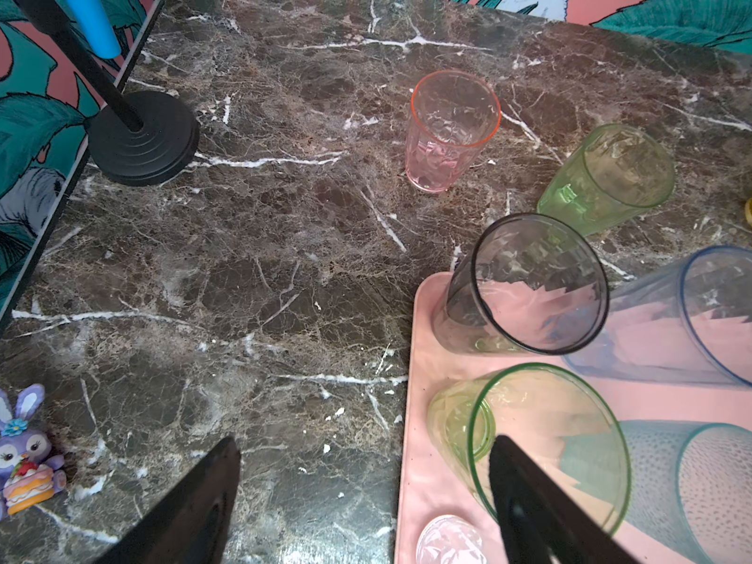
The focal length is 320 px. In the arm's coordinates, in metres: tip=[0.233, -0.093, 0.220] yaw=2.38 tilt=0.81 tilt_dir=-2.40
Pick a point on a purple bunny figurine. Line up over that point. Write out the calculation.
Purple bunny figurine: at (27, 480)
Where the gripper would land: (340, 414)
Error right in the image ~ -0.232 m
Error up in the image ~ -0.040 m
Image right, in the arm's axes = (cos(yaw), sin(yaw)) = (cos(2.38), sin(2.38)) = (-0.724, 0.690)
Image up, in the arm's axes = (-sin(yaw), cos(yaw)) = (-0.690, -0.724)
Move = error right * image right + error up * image up = -0.232 * (-0.724, 0.690) + (-0.040) * (-0.690, -0.724) = (0.196, -0.131) m
Target = tip + move = (0.233, -0.093) + (0.196, -0.131) = (0.429, -0.224) m
Distance to move = sqrt(0.196**2 + (-0.131)**2) = 0.236 m
Lined up before the move (within 0.02 m)? 0.236 >= 0.02, so no
